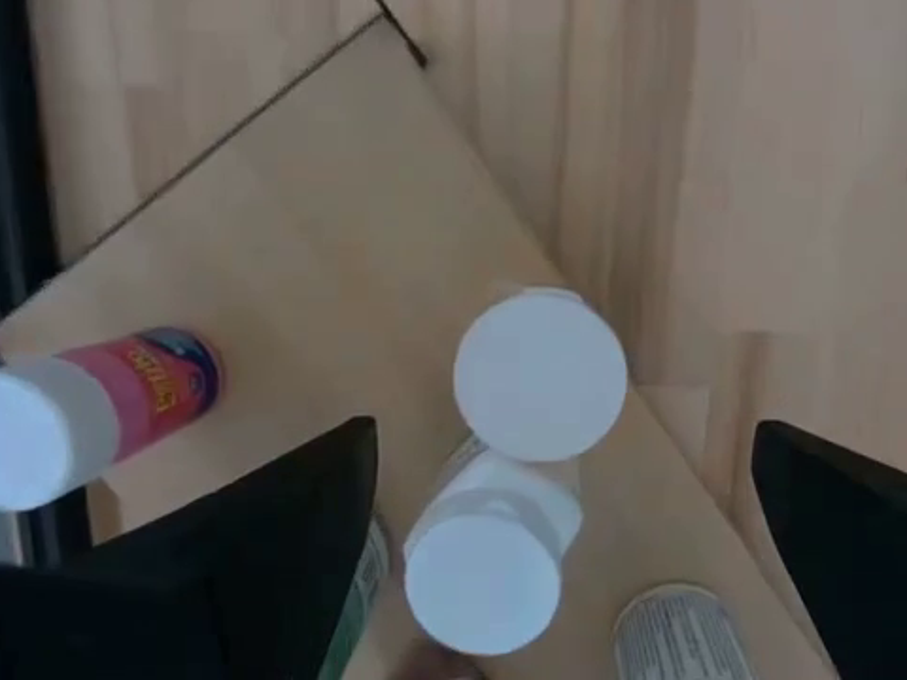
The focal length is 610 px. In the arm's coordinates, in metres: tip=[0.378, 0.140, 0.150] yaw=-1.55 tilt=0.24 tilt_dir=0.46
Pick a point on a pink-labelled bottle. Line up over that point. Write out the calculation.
Pink-labelled bottle: at (51, 416)
Where the gripper would land: (583, 394)
Offset right in the image: about -0.135 m
Offset up in the image: about -0.006 m
Image right, in the arm's axes = (cos(yaw), sin(yaw)) = (cos(-1.55), sin(-1.55)) = (0.021, -1.000)
Image up, in the arm's axes = (-sin(yaw), cos(yaw)) = (1.000, 0.021)
Move = offset right * image right + offset up * image up = -0.135 * (0.021, -1.000) + (-0.006) * (1.000, 0.021) = (-0.009, 0.135) m
Target = tip + move = (0.378, 0.140) + (-0.009, 0.135) = (0.369, 0.275) m
Distance to move = sqrt((-0.009)^2 + 0.135^2) = 0.135 m
Lined up before the move (within 0.02 m)? 0.135 >= 0.02, so no
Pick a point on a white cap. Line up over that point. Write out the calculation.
White cap: at (539, 371)
Where the gripper would land: (583, 394)
Offset right in the image: about -0.011 m
Offset up in the image: about 0.005 m
Image right, in the arm's axes = (cos(yaw), sin(yaw)) = (cos(-1.55), sin(-1.55)) = (0.021, -1.000)
Image up, in the arm's axes = (-sin(yaw), cos(yaw)) = (1.000, 0.021)
Move = offset right * image right + offset up * image up = -0.011 * (0.021, -1.000) + 0.005 * (1.000, 0.021) = (0.005, 0.011) m
Target = tip + move = (0.378, 0.140) + (0.005, 0.011) = (0.383, 0.151) m
Distance to move = sqrt(0.005^2 + 0.011^2) = 0.012 m
Lined up before the move (within 0.02 m)? 0.012 < 0.02, so yes
